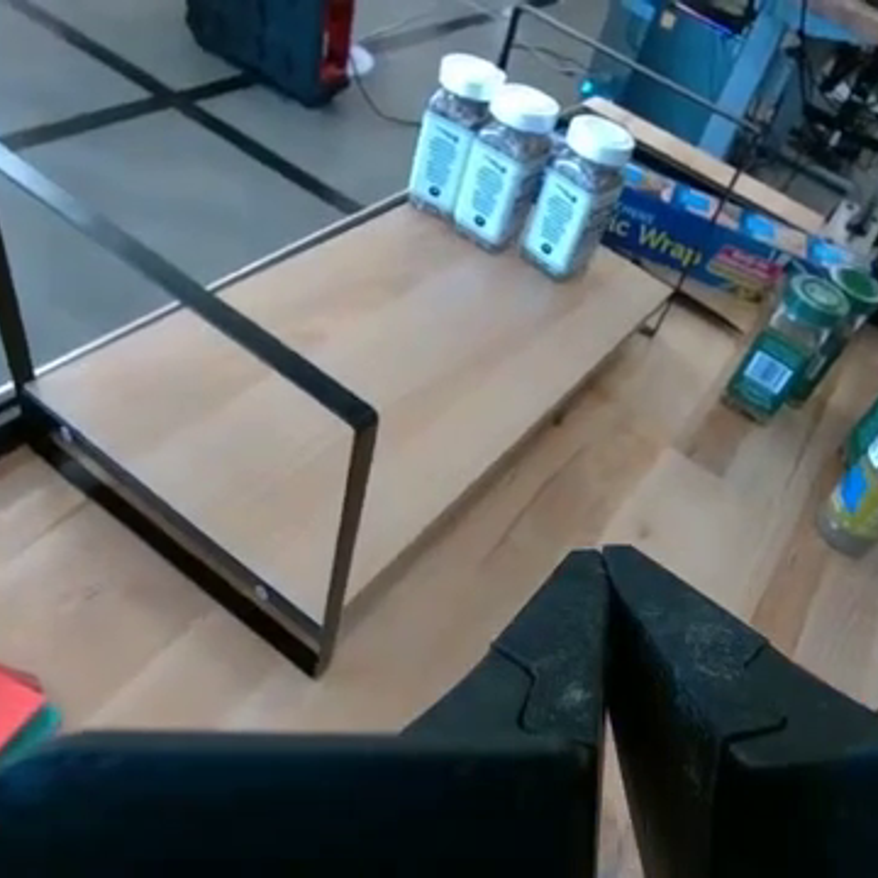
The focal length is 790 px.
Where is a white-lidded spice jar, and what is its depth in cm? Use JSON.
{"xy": [457, 113], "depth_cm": 53.0}
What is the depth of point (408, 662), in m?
0.39
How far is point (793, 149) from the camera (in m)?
3.17
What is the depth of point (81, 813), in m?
0.04
